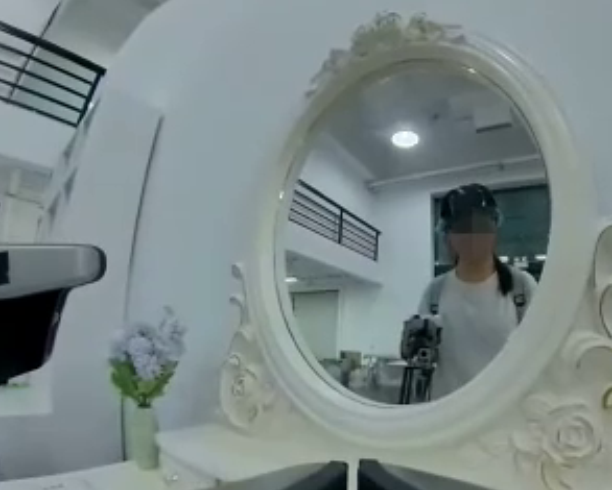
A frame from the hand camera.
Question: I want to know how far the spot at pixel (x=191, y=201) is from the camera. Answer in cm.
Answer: 87.5 cm.

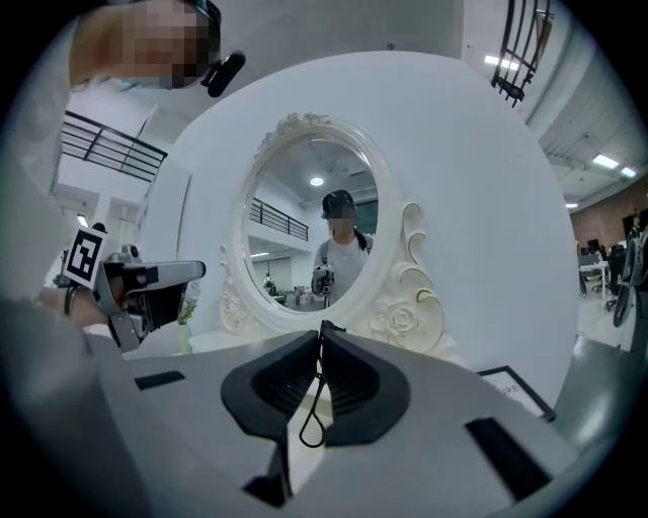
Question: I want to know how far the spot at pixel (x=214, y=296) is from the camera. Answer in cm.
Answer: 54.8 cm.

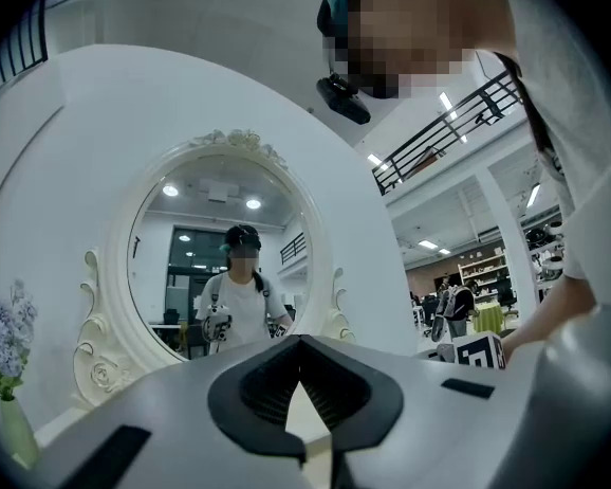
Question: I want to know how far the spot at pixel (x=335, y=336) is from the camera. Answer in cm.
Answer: 37.0 cm.

